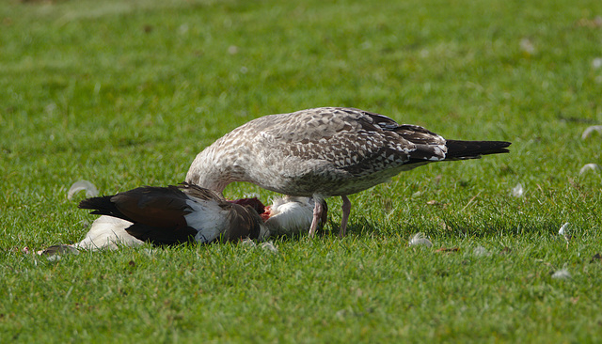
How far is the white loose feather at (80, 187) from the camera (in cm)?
1314.1
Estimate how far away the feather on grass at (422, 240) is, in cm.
964.1
